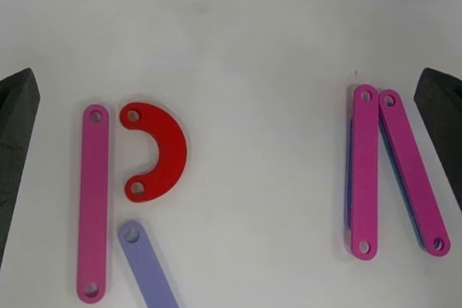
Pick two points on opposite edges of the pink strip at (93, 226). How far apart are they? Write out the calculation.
Actual size ≈ 12.9 cm
Opposite edges: (90, 303), (98, 105)
Size in pixels = sqrt((98 - 90)^2 + (303 - 105)^2) = 198 px
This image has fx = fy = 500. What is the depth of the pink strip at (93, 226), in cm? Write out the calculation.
Depth = focal length * actual size / size in pixels = 500 * 12.9 / 198 = 32.6 cm
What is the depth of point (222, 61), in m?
0.381
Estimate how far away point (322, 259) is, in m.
0.360
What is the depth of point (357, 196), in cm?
36.7
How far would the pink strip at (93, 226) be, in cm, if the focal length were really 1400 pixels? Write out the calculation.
Depth = focal length * actual size / size in pixels = 1400 * 12.9 / 198 = 91.2 cm
